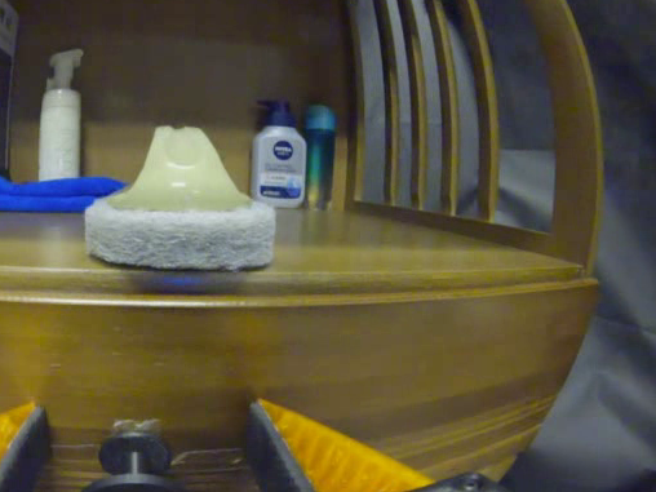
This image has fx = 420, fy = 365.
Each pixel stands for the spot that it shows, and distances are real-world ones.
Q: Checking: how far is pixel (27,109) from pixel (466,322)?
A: 47.9 cm
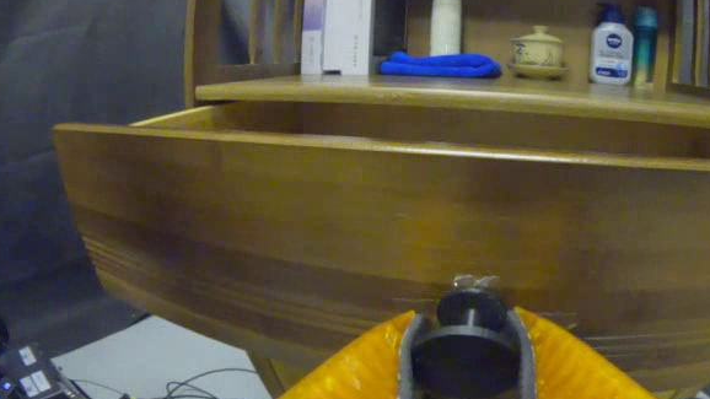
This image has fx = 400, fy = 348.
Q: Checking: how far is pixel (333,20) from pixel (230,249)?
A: 38.8 cm
